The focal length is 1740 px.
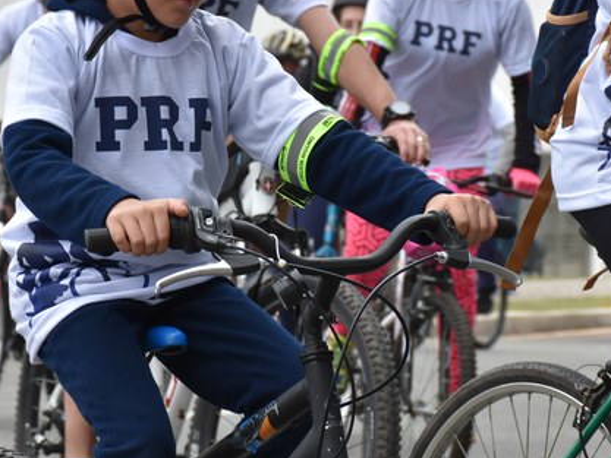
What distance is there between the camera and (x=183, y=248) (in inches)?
107

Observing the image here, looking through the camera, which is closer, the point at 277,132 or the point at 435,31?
the point at 277,132

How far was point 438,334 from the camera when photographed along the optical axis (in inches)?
269

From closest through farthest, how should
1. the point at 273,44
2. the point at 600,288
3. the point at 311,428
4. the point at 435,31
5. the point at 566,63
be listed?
the point at 311,428, the point at 566,63, the point at 435,31, the point at 273,44, the point at 600,288

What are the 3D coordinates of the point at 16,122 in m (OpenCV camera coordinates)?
(-0.52, -0.19, 3.18)

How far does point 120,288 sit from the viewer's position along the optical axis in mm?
3306

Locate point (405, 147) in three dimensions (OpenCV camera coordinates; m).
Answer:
(0.27, -0.23, 4.79)

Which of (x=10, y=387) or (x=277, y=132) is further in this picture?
(x=10, y=387)

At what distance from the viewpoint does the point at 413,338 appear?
6.88 meters

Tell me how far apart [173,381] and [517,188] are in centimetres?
217

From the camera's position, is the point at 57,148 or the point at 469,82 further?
the point at 469,82

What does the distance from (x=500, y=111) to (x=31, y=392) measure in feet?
18.4

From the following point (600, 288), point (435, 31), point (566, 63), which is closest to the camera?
point (566, 63)

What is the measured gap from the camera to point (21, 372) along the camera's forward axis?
5653 millimetres

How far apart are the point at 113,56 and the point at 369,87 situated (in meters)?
1.84

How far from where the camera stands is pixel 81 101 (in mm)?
3348

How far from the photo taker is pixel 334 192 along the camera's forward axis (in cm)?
321

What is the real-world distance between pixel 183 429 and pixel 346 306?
25.7 inches

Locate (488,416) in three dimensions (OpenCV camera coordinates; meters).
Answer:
(0.43, 0.44, 4.07)

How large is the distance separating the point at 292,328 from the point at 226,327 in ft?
6.50

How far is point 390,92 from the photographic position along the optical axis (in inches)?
201

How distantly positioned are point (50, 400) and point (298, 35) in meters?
3.45

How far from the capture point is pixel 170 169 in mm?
3380
